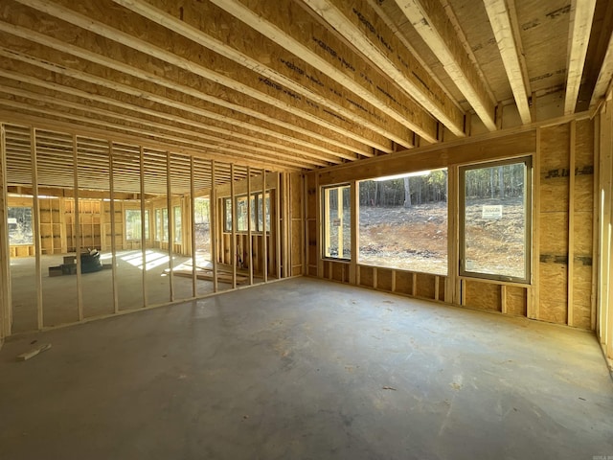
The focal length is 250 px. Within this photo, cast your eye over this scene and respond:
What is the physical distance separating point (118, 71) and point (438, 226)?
9126 millimetres

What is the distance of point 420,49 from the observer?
2457 millimetres

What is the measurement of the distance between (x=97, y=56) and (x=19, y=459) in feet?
9.27

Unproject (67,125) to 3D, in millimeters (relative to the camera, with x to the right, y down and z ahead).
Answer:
(-3340, -1466, 3529)

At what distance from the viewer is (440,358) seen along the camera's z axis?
8.58 feet

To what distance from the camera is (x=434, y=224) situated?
9.03 m

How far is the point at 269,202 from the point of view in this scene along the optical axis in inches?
279

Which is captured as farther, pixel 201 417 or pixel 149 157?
pixel 149 157

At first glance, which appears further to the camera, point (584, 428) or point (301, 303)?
point (301, 303)

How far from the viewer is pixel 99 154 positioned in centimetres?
496

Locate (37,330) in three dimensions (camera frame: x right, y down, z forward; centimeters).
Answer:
(-370, 138, 348)

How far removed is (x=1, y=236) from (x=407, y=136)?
590cm

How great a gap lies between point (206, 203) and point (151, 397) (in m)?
14.9

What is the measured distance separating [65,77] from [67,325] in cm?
328

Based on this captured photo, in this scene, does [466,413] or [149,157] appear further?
[149,157]

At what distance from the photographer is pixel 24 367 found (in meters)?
2.55

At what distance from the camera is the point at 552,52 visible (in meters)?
2.61

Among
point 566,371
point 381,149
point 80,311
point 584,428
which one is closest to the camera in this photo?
point 584,428

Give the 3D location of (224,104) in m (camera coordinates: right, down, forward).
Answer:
(-0.93, -1.42, 2.88)

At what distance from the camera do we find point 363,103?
130 inches

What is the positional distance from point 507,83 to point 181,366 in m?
5.05

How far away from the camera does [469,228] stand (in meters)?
4.14

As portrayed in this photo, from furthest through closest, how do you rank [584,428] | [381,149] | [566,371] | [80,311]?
1. [381,149]
2. [80,311]
3. [566,371]
4. [584,428]
